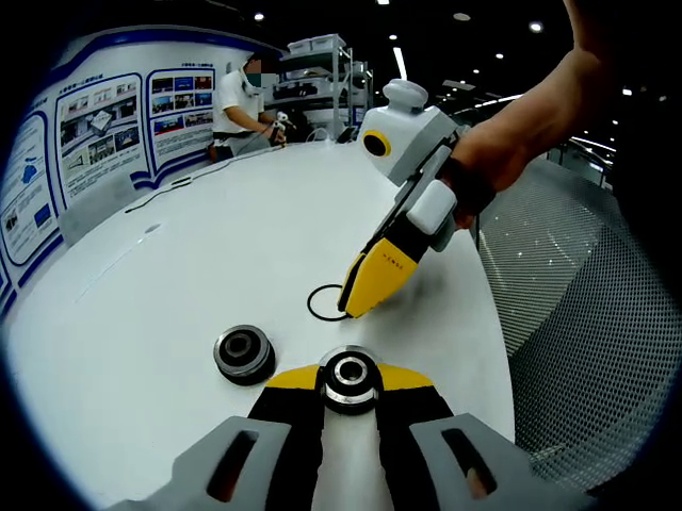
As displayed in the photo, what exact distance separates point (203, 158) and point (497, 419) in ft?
9.453

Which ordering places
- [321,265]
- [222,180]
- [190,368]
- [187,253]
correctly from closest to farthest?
[190,368] → [321,265] → [187,253] → [222,180]

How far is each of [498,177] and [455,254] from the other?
11.9 centimetres

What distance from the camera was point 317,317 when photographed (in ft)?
0.597

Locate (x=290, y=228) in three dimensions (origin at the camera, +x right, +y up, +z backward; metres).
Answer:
(-0.080, 0.048, -0.320)

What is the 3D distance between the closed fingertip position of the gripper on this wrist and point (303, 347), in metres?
0.055

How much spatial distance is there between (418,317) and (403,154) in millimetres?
137

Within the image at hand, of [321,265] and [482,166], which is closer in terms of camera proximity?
[482,166]

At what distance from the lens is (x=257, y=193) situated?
1.566 feet

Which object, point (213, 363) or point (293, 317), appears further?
point (293, 317)

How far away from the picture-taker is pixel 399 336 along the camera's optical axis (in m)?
0.164

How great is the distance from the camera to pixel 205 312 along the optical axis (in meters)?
0.181

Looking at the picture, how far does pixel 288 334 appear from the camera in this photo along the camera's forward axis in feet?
0.548

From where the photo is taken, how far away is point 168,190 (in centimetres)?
64.8

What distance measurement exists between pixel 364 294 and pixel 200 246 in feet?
0.883

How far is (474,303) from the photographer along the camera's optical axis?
18.8 cm

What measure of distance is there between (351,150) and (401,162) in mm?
998

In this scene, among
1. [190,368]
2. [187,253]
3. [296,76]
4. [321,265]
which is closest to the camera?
[190,368]

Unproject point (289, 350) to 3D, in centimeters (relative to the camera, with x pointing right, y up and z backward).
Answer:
(-4.1, -6.7, -15.4)

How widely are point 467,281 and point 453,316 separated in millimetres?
58

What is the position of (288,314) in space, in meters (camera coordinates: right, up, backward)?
(-0.049, -0.046, -0.184)

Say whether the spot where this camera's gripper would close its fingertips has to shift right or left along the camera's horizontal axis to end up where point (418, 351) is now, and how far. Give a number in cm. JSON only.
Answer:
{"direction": "right", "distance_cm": 5.1}

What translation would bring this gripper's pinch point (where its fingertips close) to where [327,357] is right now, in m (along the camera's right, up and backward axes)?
(-0.014, -0.002, -0.017)

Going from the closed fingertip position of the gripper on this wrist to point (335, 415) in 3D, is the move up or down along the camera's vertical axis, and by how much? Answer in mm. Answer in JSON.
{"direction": "down", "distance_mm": 36}

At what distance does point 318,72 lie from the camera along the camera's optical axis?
2856mm

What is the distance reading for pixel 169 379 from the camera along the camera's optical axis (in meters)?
0.118

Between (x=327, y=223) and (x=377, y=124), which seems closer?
(x=377, y=124)
